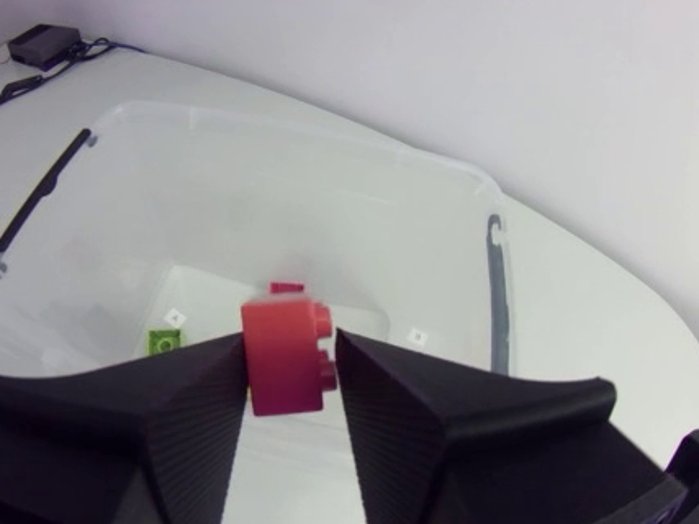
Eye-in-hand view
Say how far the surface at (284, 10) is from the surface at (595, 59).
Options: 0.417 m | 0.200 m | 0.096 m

0.417 m

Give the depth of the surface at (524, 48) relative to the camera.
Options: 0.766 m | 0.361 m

0.361 m

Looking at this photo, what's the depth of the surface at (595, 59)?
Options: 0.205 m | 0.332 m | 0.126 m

0.332 m

